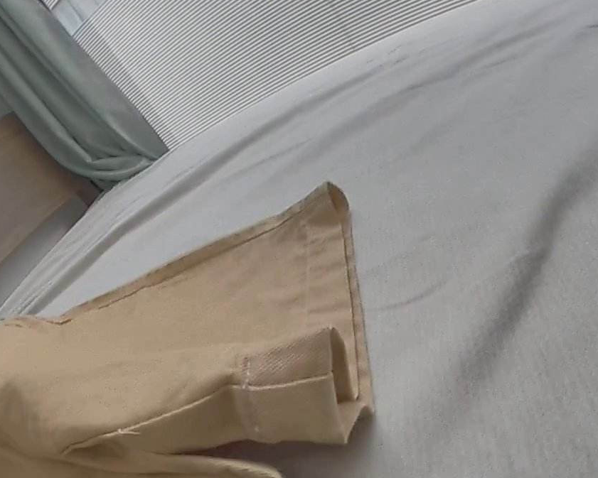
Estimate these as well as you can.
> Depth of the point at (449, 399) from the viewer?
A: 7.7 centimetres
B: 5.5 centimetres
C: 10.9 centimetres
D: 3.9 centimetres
C: 10.9 centimetres
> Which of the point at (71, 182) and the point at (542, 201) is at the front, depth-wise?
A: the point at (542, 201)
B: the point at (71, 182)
A: the point at (542, 201)
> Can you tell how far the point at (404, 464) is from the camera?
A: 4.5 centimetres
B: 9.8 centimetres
B: 9.8 centimetres
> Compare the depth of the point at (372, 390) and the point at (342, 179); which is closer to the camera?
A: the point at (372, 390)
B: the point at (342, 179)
A: the point at (372, 390)
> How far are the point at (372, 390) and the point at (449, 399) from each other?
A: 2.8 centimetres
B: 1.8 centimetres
A: 2.8 centimetres
